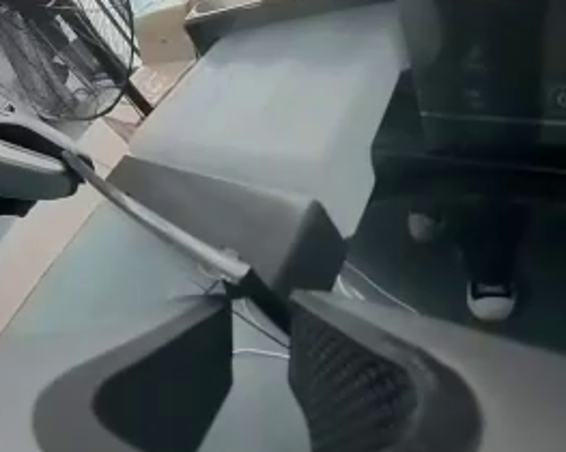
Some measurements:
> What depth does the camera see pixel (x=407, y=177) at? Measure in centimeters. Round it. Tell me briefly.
Roughly 25 cm from the viewpoint.
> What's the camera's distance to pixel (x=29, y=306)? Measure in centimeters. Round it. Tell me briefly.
Roughly 161 cm from the viewpoint.
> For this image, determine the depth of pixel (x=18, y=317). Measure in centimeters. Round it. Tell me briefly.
Estimated at 161 cm.
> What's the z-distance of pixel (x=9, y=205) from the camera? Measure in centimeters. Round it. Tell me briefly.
Around 22 cm.
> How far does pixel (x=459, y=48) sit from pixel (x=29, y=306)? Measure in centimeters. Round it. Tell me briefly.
Approximately 221 cm.
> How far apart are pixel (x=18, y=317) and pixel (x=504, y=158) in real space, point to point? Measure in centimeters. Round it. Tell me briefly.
My estimate is 228 cm.
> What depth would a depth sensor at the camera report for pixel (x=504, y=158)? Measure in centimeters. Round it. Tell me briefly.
20 cm, roughly.
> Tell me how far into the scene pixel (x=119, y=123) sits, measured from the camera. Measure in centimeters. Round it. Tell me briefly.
Estimated at 121 cm.
